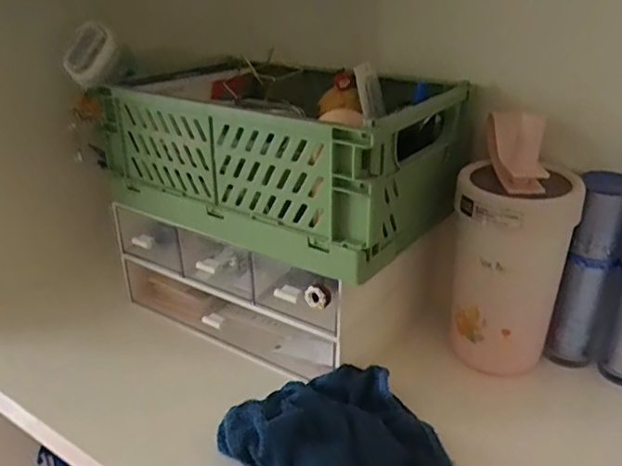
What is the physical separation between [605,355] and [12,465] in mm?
558

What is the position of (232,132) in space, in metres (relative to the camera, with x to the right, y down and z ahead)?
(-0.053, -0.068, 0.385)

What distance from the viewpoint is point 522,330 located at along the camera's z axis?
0.409 meters

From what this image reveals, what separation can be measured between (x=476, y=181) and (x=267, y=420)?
21.4cm

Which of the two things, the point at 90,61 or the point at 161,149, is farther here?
the point at 90,61

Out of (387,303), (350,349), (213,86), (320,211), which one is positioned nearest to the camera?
(320,211)

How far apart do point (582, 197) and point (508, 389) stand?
154 millimetres

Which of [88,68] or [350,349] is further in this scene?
[88,68]

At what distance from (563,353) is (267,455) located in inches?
10.05

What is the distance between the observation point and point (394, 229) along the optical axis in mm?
380

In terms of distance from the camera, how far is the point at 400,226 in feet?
1.269

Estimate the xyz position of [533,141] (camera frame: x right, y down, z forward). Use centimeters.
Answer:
(14.5, -6.0, 37.2)

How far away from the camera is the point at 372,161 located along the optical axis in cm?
33.1

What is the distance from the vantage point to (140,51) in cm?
55.7

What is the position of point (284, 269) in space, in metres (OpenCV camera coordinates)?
(-0.021, 0.030, 0.462)

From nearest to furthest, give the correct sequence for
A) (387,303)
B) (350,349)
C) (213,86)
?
(350,349) < (387,303) < (213,86)

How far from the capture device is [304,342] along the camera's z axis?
466 mm

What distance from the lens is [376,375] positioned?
0.394 metres

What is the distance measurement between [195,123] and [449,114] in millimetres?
184

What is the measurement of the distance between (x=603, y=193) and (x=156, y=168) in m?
0.330

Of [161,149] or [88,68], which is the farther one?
[88,68]

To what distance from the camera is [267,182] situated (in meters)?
0.383

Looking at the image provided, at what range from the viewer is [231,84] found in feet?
1.712
